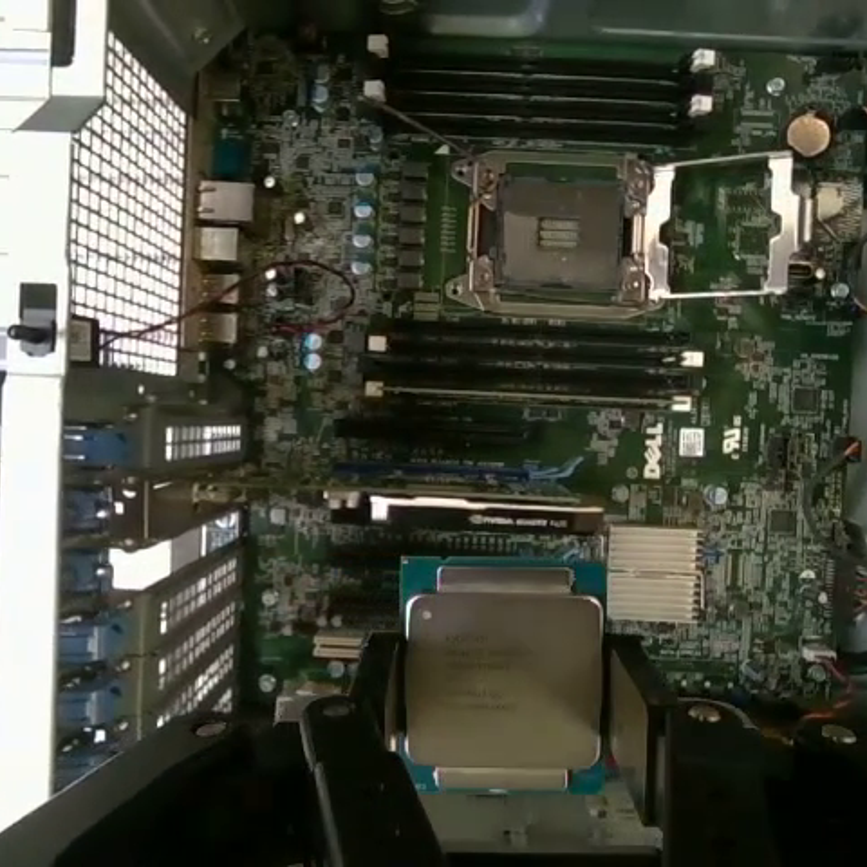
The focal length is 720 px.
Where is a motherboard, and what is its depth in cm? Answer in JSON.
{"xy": [548, 306], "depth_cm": 33.6}
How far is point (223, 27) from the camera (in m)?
0.28
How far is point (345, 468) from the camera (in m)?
0.34
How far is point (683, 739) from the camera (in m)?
0.10
